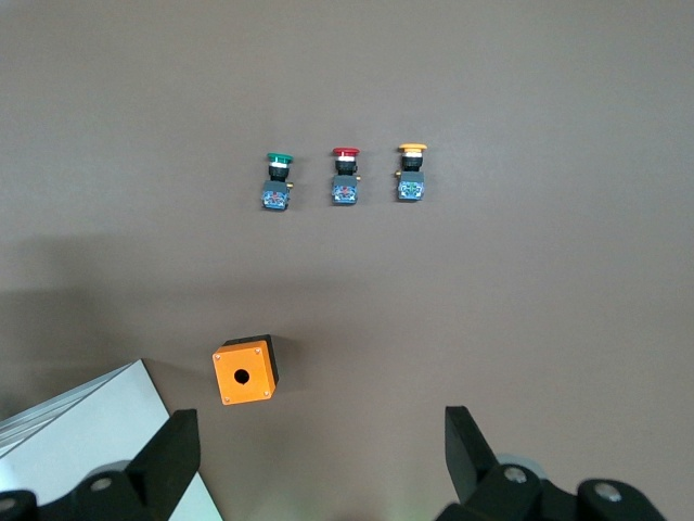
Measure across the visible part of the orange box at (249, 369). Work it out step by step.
True size ≈ 8.6 cm
Edge pixels: (216, 375), (276, 365)
Apparent size = sqrt((276 - 216)^2 + (375 - 365)^2) = 61 px
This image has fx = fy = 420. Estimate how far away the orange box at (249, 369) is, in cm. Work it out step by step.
Depth = focal length * true size / apparent size = 420 * 8.6 / 61 = 59.2 cm
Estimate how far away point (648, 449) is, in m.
0.660
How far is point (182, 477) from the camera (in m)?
0.133
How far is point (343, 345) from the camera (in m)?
0.650
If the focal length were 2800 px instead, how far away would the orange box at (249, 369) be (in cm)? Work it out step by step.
Depth = focal length * true size / apparent size = 2800 * 8.6 / 61 = 394.8 cm
